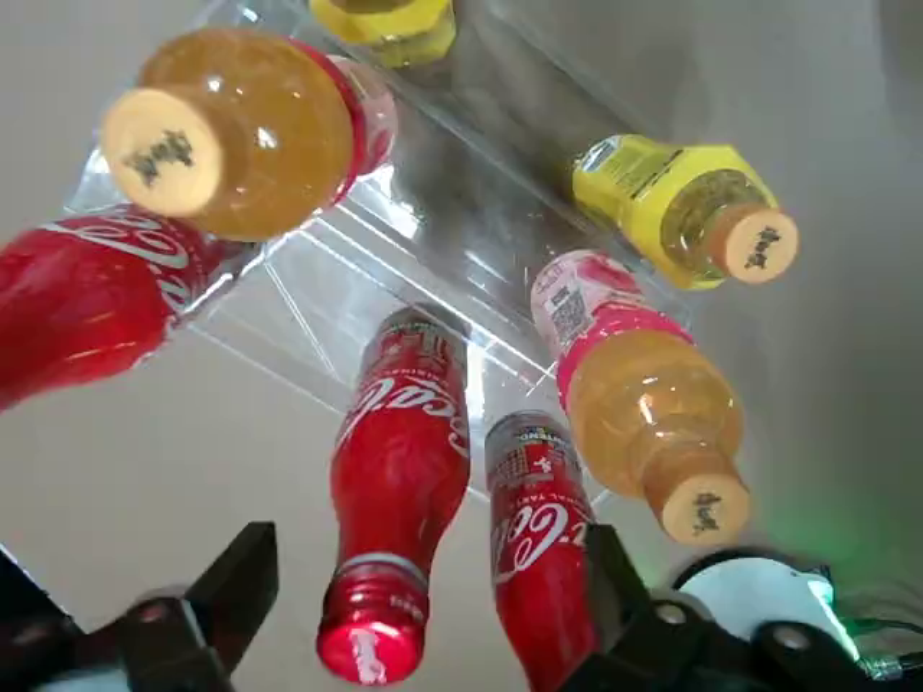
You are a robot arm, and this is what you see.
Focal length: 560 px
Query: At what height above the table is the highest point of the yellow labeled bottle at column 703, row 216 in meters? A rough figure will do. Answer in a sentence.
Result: Its top is 0.22 meters up.
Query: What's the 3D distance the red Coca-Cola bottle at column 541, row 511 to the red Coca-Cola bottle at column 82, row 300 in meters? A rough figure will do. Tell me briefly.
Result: Best guess: 0.19 meters.
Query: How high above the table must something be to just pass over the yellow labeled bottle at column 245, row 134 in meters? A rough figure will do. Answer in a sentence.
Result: Its top is 0.30 meters up.
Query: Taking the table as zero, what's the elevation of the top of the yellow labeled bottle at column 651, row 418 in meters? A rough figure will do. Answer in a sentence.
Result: It reaches 0.30 meters.
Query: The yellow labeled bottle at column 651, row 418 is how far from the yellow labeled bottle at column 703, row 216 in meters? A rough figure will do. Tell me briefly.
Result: Just about 0.10 meters.
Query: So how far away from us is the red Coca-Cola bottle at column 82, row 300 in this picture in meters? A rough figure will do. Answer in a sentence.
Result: Its depth is about 0.16 meters.
